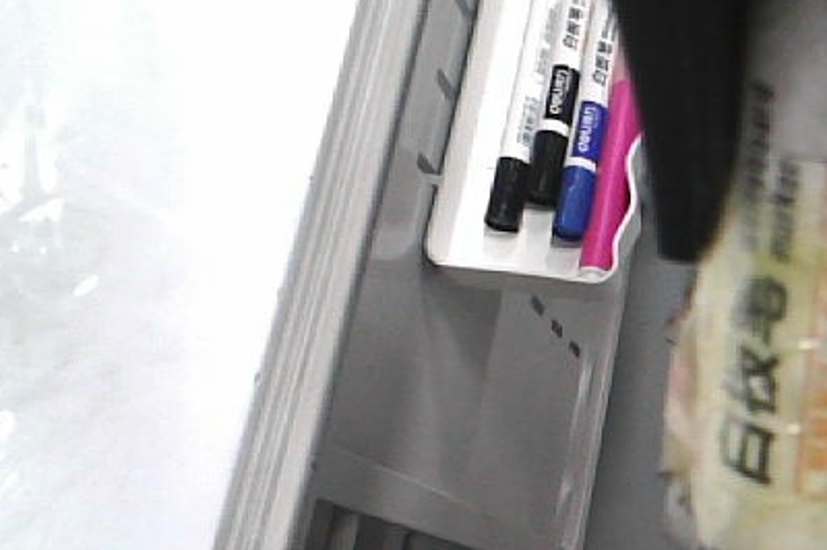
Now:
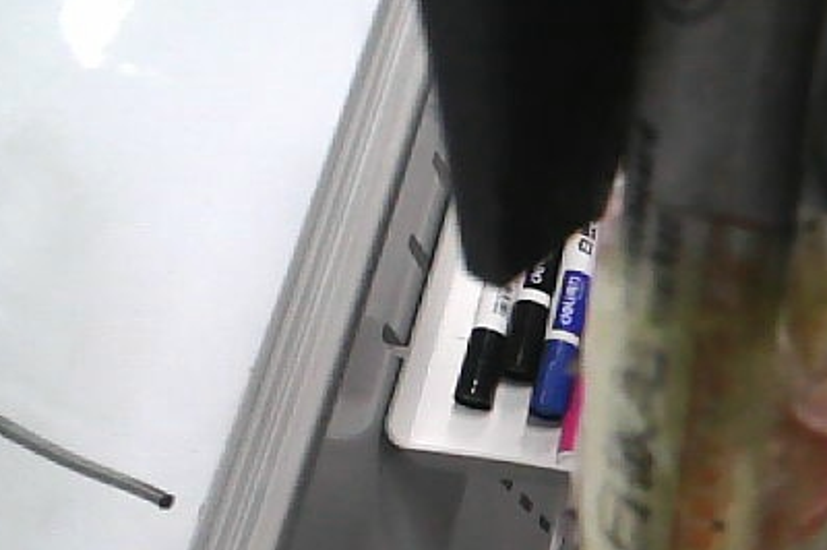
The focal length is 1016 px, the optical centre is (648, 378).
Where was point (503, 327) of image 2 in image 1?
[526, 156]
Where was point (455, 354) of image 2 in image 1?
[484, 181]
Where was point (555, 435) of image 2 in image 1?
[576, 253]
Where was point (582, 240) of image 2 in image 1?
[595, 72]
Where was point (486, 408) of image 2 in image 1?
[515, 230]
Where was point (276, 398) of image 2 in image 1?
[332, 201]
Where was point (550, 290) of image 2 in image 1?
[569, 120]
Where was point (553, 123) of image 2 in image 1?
moved
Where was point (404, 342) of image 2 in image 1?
[437, 170]
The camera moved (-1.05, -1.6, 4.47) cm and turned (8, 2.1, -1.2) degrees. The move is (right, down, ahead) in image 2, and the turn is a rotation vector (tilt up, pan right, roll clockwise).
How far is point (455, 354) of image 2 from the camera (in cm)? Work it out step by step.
Same point in image 1: (484, 181)
Lens distortion: small
Without the rotation = (484, 181) rotated by (-8, -2.1, 1.2) degrees = (451, 321)
Parallax in y = 321 - 354 = -33 px
Pixels from centre = 321 - 378 = -57 px
Depth = (focal length * move down - pixels from centre * move ahead) / parallax = (1016 * (-1.6) - (-57) * 4.47) / (-33) = (-1625.6 - (-254.79)) / (-33) = -1370.81 / (-33) = 41.5 cm
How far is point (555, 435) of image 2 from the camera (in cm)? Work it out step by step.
Same point in image 1: (576, 253)
Lens distortion: small
Without the rotation = (576, 253) rotated by (-8, -2.1, 1.2) degrees = (540, 393)
Parallax in y = 393 - 435 = -42 px
Pixels from centre = 393 - 378 = 15 px
Depth = (focal length * move down - pixels from centre * move ahead) / parallax = (1016 * (-1.6) - 15 * 4.47) / (-42) = (-1625.6 - 67.05) / (-42) = -1692.65 / (-42) = 40.3 cm
